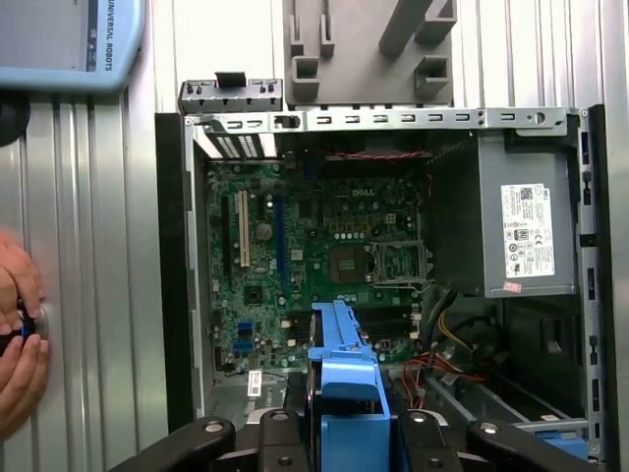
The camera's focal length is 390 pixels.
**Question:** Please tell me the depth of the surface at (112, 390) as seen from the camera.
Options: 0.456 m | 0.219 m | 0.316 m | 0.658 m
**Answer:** 0.456 m

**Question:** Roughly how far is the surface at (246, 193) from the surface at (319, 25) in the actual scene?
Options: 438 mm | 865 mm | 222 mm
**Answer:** 222 mm

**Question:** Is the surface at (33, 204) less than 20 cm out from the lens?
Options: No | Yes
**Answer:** No

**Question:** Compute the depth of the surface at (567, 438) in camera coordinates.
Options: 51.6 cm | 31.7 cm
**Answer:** 31.7 cm

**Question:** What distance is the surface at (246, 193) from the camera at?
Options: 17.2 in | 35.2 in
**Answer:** 17.2 in

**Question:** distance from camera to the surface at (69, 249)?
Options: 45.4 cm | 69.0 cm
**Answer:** 45.4 cm

